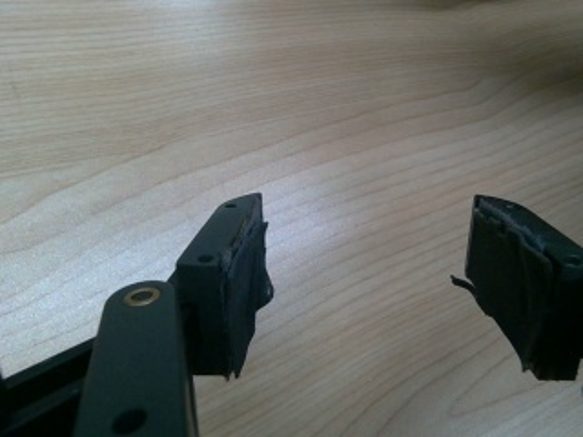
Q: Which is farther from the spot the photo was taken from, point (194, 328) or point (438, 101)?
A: Point (438, 101).
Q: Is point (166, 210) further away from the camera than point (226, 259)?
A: Yes.
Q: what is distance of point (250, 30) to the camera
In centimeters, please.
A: Around 18.3 centimeters.
